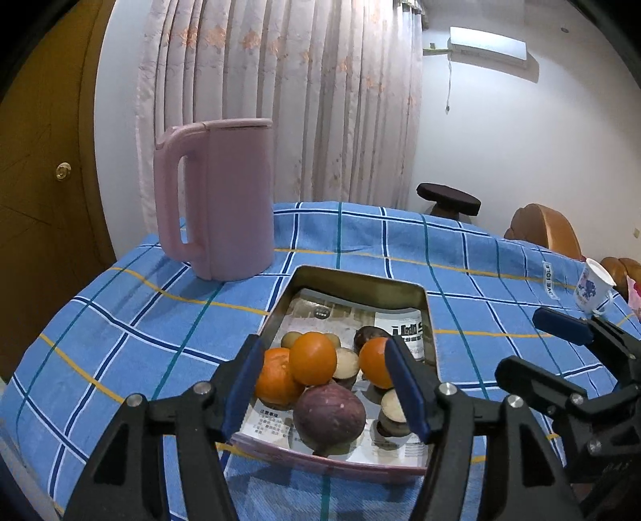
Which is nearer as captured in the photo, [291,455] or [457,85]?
[291,455]

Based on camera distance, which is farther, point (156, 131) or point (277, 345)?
point (156, 131)

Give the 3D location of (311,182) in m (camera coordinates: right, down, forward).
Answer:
(-0.064, -0.527, 1.324)

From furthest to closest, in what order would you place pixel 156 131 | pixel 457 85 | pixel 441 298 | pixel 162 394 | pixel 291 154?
pixel 457 85
pixel 291 154
pixel 156 131
pixel 441 298
pixel 162 394

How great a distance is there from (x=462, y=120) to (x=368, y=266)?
2.575 meters

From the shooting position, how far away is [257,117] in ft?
2.894

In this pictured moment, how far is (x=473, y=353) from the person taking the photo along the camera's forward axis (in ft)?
0.778

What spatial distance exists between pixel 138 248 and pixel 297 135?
3.353 feet

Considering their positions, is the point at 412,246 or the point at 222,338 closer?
the point at 222,338

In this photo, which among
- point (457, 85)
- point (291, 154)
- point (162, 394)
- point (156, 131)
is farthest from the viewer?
point (457, 85)

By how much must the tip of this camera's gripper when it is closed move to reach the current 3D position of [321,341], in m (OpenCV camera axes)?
(-0.001, 0.011, 0.039)

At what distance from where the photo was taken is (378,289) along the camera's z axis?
10.98 inches

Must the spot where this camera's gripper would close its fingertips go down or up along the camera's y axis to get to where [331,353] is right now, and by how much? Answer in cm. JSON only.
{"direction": "down", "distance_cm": 2.0}

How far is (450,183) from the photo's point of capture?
88.78 inches

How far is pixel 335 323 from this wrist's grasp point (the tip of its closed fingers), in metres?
0.140

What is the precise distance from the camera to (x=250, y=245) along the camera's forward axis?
0.321 meters

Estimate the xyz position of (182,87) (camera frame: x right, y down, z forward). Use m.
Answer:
(-0.466, -0.623, 0.533)

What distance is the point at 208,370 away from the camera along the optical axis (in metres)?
0.199

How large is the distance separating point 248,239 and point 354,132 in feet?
4.637

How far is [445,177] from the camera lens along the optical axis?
224.9 cm

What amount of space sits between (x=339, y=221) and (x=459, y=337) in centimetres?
27.0

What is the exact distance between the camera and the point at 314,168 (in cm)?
132.7

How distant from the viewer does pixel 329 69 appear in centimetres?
100.9

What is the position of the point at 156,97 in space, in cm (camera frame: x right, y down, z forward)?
(-52.5, -56.5, 48.6)

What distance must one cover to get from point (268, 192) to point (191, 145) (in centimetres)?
12.9

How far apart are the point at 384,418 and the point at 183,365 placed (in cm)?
18.5

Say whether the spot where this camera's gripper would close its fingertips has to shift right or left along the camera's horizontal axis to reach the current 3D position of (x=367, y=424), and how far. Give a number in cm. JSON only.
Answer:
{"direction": "right", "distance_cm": 3.7}
